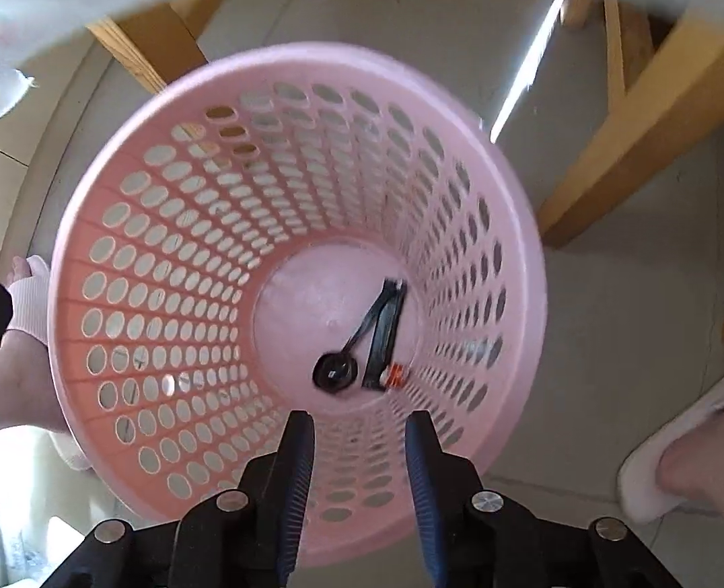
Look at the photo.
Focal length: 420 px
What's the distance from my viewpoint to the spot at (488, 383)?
6.7in
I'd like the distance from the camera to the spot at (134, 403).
8.1in
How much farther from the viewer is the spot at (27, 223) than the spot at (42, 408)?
3.8in
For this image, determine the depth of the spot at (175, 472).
7.4in
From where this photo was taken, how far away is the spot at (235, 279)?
13.8in
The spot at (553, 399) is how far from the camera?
13.6in
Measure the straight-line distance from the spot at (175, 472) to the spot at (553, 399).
12.6in
